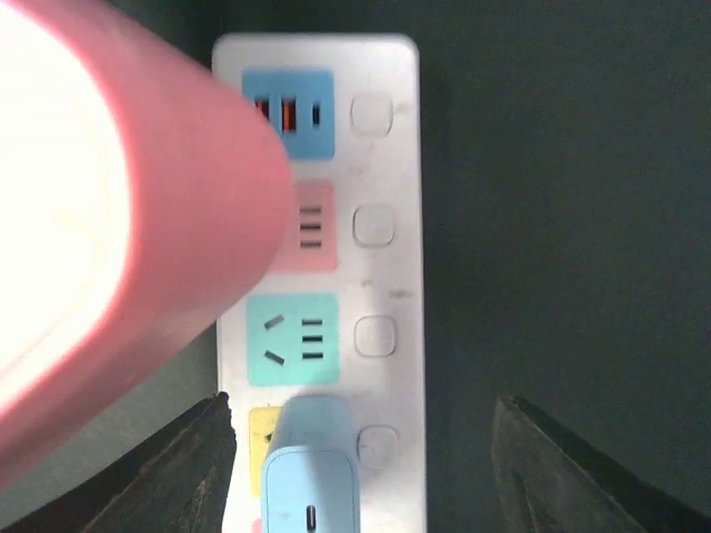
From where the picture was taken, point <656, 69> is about 195 mm away.
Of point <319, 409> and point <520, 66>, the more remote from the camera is point <520, 66>.
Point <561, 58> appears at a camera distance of 193 mm.
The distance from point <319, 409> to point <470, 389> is 79 mm.
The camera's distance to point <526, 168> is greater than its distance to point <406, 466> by 31 mm.
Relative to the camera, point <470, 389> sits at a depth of 193 mm.
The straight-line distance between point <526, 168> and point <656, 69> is 76 mm.
